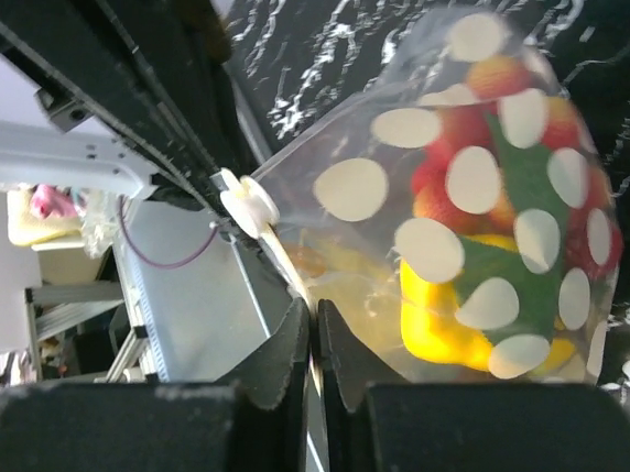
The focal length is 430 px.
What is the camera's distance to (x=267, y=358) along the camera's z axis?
91mm

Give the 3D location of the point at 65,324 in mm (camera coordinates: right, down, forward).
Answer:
(-1449, 513, 2481)

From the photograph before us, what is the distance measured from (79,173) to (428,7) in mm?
377

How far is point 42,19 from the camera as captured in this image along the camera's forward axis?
0.366 feet

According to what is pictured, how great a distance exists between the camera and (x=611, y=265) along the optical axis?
233 millimetres

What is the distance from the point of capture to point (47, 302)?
87.78 inches

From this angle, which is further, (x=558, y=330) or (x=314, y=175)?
(x=558, y=330)

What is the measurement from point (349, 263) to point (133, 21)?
105 millimetres

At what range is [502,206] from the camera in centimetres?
18.5

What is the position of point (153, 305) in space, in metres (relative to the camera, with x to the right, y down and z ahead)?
(-0.325, 0.140, 0.864)

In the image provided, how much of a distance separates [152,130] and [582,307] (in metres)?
0.208

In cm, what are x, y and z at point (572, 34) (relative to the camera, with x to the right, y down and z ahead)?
(18.5, -14.5, 31.0)

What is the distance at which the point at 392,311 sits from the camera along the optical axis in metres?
0.172

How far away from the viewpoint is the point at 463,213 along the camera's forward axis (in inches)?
7.01

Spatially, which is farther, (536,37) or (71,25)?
(536,37)

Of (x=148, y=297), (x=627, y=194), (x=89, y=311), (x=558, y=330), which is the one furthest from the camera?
(x=89, y=311)

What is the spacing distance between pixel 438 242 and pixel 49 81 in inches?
6.37

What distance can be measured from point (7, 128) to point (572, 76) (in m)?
0.482

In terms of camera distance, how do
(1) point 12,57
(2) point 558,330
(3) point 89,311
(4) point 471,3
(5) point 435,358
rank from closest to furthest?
(1) point 12,57
(5) point 435,358
(2) point 558,330
(4) point 471,3
(3) point 89,311

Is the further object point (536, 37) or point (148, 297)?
point (148, 297)

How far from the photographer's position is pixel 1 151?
396 millimetres

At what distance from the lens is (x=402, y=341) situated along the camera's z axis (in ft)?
0.567

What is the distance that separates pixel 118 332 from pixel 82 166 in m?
2.669
